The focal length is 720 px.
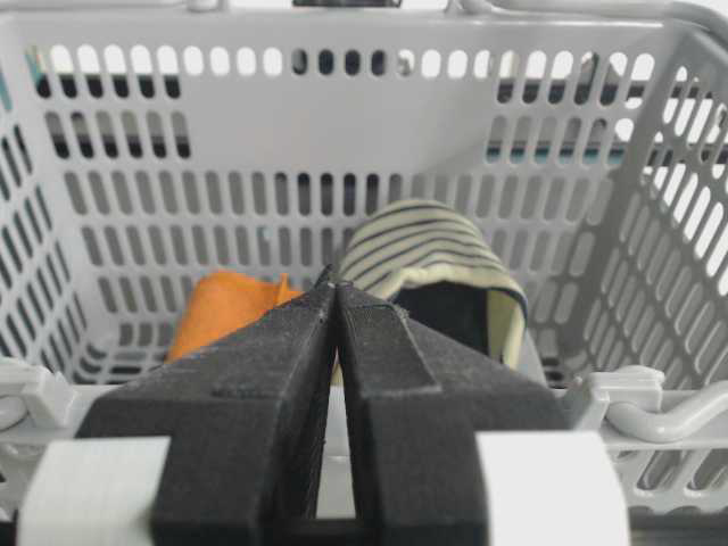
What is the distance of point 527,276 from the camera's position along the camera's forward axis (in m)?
0.526

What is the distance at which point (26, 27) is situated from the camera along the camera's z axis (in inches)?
14.78

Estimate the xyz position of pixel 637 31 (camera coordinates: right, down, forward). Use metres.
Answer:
(0.156, -0.129, 0.392)

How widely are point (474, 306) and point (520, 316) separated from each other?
0.127 feet

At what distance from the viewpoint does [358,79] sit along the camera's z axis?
15.92 inches

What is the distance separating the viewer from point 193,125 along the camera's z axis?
0.419 metres

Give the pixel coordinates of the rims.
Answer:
(672,414)

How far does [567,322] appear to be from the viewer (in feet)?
1.811

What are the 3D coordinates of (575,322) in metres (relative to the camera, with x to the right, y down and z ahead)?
(0.169, 0.041, 0.545)

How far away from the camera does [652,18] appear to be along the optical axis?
39.2 cm

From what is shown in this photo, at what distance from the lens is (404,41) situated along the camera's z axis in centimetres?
38.7

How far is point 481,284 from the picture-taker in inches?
15.21
